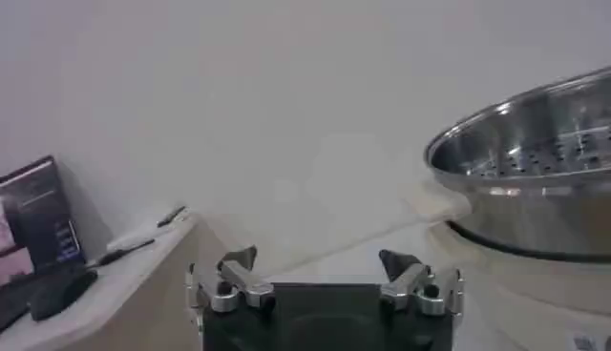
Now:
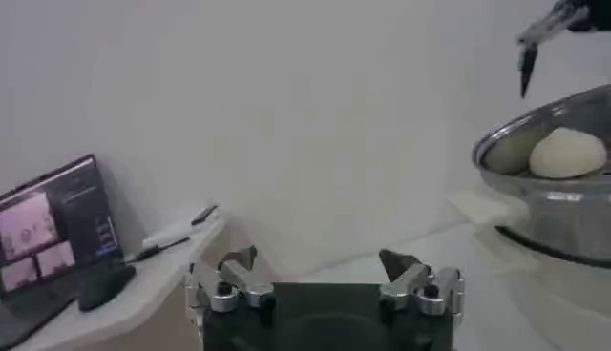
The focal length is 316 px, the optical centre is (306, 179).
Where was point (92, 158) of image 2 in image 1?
[51, 160]
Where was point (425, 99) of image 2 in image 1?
[388, 99]
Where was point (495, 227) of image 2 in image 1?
[446, 222]
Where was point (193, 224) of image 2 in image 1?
[159, 226]
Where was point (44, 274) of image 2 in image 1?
[2, 283]
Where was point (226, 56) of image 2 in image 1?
[190, 55]
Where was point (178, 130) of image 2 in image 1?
[141, 130]
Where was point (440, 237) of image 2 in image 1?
[405, 232]
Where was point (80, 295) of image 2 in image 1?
[33, 305]
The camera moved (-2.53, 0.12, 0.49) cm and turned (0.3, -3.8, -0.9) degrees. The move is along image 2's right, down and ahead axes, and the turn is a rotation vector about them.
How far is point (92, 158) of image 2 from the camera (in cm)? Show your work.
Same point in image 1: (51, 160)
Lens distortion: small
With the camera's turn undone = (51, 160) rotated by (-0.3, 3.8, 0.9) degrees = (84, 159)
Shift in x = 84 - 92 = -8 px, too small to triangulate
Depth by eye ≈ 76.4 cm
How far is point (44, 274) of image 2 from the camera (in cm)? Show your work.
Same point in image 1: (2, 283)
Lens distortion: small
With the camera's turn undone = (2, 283) rotated by (-0.3, 3.8, 0.9) degrees = (38, 274)
Shift in x = 38 - 44 = -6 px, too small to triangulate
Depth by eye ≈ 79.7 cm
